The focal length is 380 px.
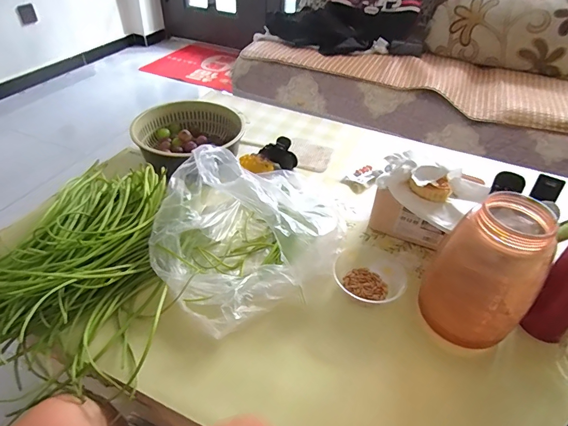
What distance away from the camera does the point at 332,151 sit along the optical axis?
2.925 ft

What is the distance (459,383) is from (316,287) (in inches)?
8.74

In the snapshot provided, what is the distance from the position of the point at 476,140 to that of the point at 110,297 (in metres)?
1.222

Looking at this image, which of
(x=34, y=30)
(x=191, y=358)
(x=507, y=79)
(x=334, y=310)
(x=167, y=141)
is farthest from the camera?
(x=34, y=30)

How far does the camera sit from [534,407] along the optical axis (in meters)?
0.467

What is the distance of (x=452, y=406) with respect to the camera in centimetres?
47.3

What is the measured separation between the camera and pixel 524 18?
1475 mm

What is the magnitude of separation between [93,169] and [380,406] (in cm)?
61.6

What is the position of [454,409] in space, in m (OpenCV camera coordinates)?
(0.212, 0.244, 0.471)

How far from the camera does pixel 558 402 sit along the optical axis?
471mm

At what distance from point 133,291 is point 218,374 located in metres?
0.176

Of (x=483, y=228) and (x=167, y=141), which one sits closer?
(x=483, y=228)

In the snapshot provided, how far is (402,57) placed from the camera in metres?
1.572

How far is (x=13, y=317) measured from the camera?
0.465 metres

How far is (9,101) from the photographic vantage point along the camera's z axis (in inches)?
80.40

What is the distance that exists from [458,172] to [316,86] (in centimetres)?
86.5

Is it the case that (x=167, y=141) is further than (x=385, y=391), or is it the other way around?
(x=167, y=141)

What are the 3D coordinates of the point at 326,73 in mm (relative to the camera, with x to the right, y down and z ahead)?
(152, -502, 1362)

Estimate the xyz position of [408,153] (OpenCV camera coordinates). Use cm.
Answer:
(19.9, -9.4, 60.2)

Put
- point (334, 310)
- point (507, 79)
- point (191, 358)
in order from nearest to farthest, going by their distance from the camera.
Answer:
1. point (191, 358)
2. point (334, 310)
3. point (507, 79)

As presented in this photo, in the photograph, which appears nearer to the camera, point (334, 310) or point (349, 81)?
point (334, 310)

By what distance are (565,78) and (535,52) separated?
0.154m

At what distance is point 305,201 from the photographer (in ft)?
2.307
